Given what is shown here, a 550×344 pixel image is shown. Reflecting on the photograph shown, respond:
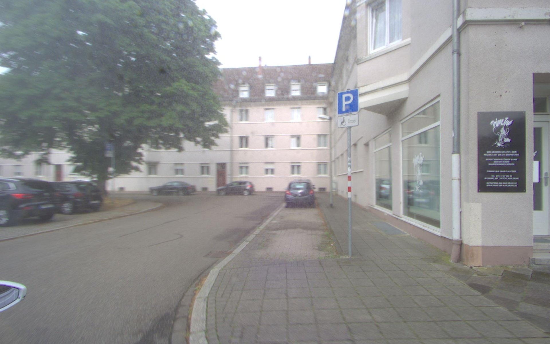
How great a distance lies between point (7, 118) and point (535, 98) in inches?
792

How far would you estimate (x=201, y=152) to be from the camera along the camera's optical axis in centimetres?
3341

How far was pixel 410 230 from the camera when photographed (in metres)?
7.32

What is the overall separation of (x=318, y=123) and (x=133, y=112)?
21.0 metres

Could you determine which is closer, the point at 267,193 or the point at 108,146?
the point at 108,146

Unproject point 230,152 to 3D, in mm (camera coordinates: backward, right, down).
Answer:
(-33006, -5228, -2798)

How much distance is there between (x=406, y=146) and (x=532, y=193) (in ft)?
12.1

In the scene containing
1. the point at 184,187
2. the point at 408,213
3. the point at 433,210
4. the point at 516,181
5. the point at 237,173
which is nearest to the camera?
the point at 516,181

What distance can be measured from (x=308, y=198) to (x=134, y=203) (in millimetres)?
10417

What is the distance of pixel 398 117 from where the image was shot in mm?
8182

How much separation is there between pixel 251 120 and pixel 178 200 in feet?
47.4

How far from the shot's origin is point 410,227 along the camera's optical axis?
7.30 metres

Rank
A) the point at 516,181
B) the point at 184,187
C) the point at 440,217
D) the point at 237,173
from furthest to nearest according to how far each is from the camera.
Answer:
the point at 237,173 > the point at 184,187 > the point at 440,217 > the point at 516,181

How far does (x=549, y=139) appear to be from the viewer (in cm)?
529

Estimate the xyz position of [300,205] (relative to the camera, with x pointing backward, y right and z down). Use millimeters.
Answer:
(-16909, 1513, 1635)

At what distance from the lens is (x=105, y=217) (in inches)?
485

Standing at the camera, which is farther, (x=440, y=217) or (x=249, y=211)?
(x=249, y=211)

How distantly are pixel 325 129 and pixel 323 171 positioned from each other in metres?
4.53

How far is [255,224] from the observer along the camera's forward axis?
987 cm

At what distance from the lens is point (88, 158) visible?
57.2 ft

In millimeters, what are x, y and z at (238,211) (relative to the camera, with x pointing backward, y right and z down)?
(-13769, -1809, 1622)

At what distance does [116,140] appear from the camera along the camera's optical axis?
58.3ft

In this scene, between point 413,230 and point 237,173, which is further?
point 237,173
